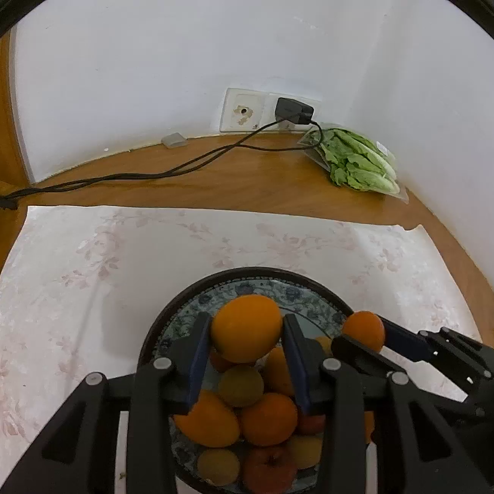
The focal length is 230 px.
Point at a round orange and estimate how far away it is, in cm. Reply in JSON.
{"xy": [246, 328], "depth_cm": 10.2}
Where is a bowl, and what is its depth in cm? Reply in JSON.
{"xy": [255, 274], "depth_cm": 18.3}
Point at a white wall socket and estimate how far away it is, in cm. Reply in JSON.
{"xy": [244, 110], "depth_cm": 36.8}
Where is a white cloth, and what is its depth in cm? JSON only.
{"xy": [103, 258], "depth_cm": 17.7}
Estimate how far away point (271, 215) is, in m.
0.266
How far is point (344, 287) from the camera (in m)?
0.217
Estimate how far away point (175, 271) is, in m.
0.190
